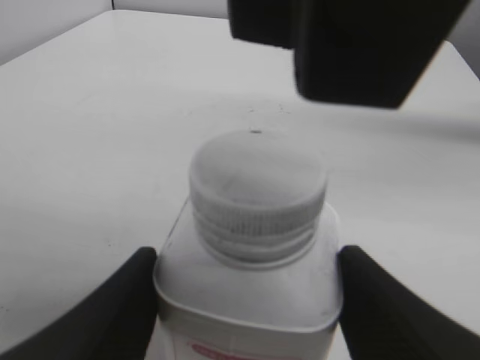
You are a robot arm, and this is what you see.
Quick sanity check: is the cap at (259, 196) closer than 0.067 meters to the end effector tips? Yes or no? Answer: yes
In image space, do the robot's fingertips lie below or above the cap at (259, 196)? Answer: below
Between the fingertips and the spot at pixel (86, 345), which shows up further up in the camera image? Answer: the fingertips
